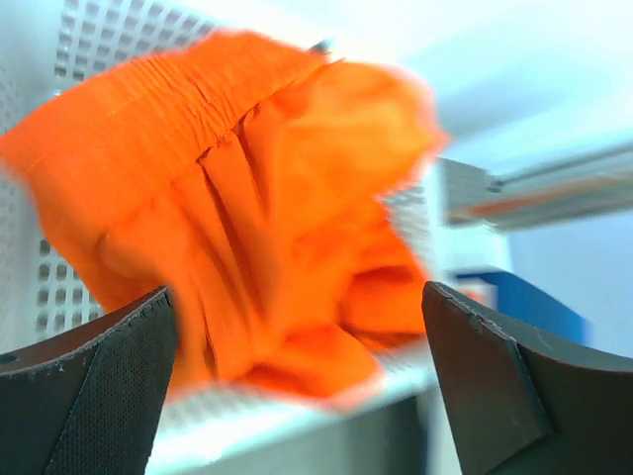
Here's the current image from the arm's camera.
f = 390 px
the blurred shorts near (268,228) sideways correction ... 0.7 in left
